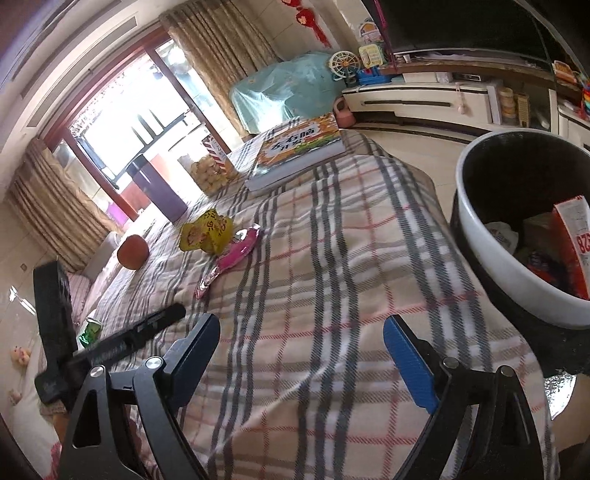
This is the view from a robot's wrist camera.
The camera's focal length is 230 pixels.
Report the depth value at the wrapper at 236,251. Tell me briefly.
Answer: The wrapper at 236,251 is at a depth of 23.7 centimeters.
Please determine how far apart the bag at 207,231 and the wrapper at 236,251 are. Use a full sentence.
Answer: The real-world distance between the bag at 207,231 and the wrapper at 236,251 is approximately 5.9 centimeters.
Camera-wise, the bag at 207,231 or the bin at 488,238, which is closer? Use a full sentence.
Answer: Of the bag at 207,231 and the bin at 488,238, the lower depth value goes to the bin.
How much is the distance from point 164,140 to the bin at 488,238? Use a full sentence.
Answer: The actual distance between point 164,140 and the bin at 488,238 is close to 422.1 centimeters.
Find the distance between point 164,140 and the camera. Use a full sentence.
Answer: The estimated depth of point 164,140 from the camera is 299.0 centimeters.
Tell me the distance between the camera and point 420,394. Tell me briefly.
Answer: From the lens, point 420,394 is about 6.4 centimeters away.
